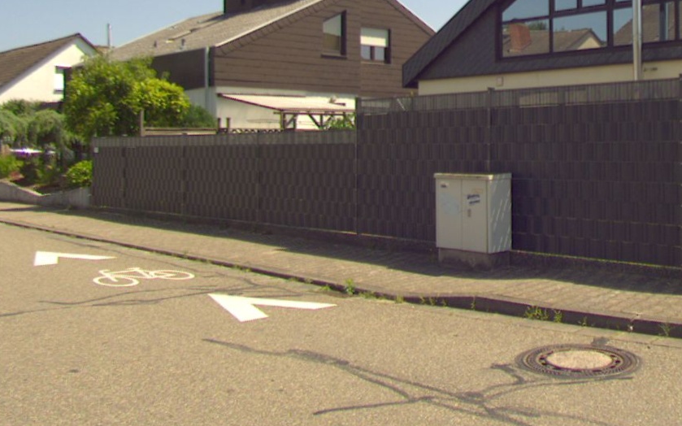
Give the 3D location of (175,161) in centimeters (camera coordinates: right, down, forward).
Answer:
(-295, -95, 1560)

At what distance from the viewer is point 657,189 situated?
7.67 meters

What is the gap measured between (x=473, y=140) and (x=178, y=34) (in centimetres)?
2232

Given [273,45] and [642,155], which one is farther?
[273,45]

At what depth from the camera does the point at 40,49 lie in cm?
4565

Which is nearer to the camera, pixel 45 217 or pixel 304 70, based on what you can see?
pixel 45 217

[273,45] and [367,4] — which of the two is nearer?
[273,45]

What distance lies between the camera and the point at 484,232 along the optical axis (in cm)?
885

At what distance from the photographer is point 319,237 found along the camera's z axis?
11.5m

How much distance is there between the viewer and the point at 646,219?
25.3ft

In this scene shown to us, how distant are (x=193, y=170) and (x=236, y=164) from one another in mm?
1396

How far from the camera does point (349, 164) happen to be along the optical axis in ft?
37.7

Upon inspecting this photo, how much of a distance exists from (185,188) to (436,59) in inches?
288

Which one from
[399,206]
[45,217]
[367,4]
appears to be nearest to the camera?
[399,206]

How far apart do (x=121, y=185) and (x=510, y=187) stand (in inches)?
416

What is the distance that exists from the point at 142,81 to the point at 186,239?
8.42 meters

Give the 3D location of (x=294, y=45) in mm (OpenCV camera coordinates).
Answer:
(-1424, -5084, 25613)

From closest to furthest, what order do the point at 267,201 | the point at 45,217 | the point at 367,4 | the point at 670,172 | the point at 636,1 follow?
the point at 670,172
the point at 267,201
the point at 636,1
the point at 45,217
the point at 367,4

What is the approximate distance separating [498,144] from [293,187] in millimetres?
4229

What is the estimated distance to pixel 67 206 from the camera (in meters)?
18.6

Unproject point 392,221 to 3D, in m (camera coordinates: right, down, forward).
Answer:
(0.69, 0.11, 10.86)

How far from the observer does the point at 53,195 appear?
20237 millimetres

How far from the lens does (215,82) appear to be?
24212mm
